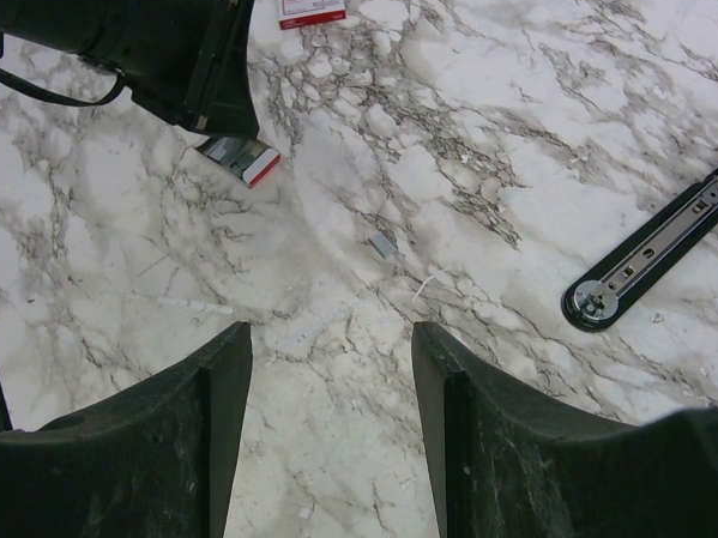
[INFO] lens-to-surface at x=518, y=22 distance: 45.7 centimetres
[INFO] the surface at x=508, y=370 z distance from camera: 31.4 centimetres
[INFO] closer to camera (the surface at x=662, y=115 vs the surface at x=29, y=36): the surface at x=29, y=36
